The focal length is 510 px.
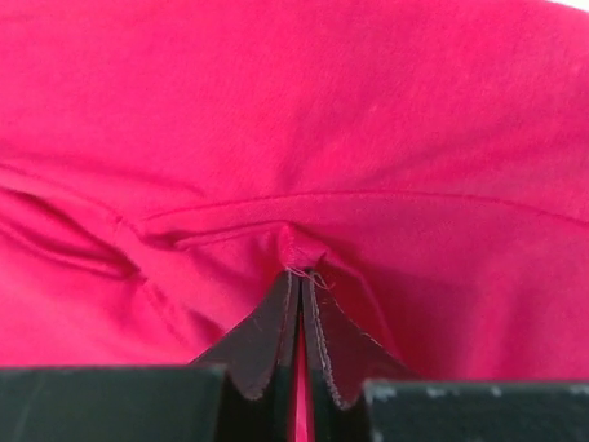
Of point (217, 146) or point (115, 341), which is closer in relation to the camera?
point (217, 146)

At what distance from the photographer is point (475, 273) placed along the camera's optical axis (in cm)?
14.3

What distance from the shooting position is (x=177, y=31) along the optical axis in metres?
0.146

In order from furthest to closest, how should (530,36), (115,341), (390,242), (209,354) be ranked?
1. (115,341)
2. (390,242)
3. (530,36)
4. (209,354)

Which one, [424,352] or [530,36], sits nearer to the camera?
[530,36]

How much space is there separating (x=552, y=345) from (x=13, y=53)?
18.8 centimetres

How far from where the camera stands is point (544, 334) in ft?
0.469

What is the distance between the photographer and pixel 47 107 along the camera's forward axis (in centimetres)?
16.3

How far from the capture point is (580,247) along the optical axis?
0.132m

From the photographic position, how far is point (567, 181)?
0.419 ft

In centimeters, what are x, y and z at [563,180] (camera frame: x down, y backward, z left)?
(-1.0, -12.8, -6.9)

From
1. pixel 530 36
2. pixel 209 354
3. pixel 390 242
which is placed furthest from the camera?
pixel 390 242

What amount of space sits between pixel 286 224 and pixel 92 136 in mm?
68

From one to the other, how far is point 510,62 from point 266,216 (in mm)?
78

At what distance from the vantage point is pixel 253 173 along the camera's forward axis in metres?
0.149

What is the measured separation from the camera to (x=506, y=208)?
0.436ft

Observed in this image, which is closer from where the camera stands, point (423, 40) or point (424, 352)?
point (423, 40)

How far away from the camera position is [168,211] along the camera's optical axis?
15.9cm

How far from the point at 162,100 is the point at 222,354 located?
9.2cm

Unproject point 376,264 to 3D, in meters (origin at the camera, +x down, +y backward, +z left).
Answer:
(0.013, -0.150, -0.024)

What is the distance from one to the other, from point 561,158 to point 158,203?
0.115m

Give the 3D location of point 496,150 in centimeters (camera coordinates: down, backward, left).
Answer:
(-1.8, -13.0, -5.2)
